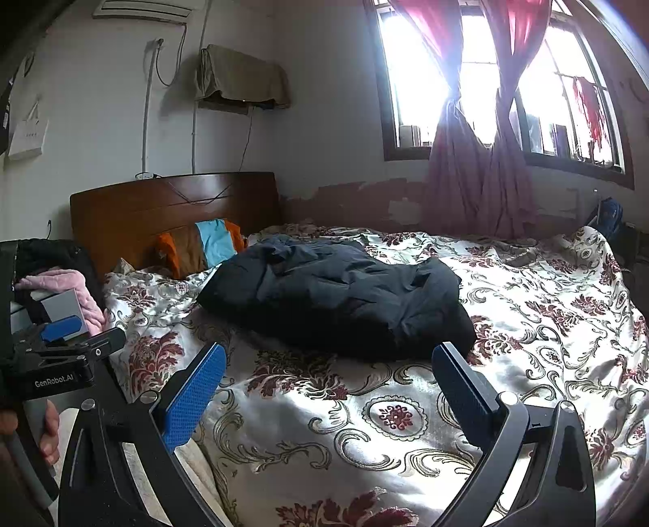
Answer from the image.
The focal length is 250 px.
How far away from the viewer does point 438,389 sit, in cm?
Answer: 27.3 cm
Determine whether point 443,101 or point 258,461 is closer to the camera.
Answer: Point 258,461
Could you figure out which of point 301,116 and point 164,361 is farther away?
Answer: Point 301,116
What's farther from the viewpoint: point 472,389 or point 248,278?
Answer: Point 248,278
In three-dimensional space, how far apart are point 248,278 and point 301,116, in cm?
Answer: 158.2 cm
